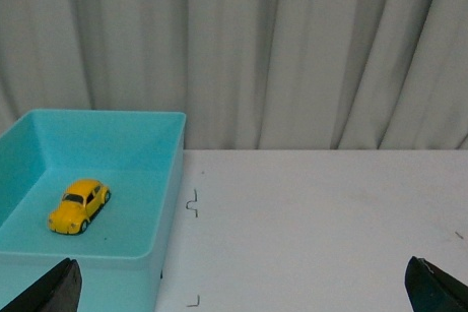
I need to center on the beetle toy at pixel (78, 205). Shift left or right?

Left

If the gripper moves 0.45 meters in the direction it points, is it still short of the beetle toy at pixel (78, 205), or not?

No

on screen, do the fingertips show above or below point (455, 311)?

Above

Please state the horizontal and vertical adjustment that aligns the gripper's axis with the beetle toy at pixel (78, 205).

Left 0.158 meters and down 0.210 meters

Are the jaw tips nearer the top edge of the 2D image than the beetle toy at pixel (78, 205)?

No

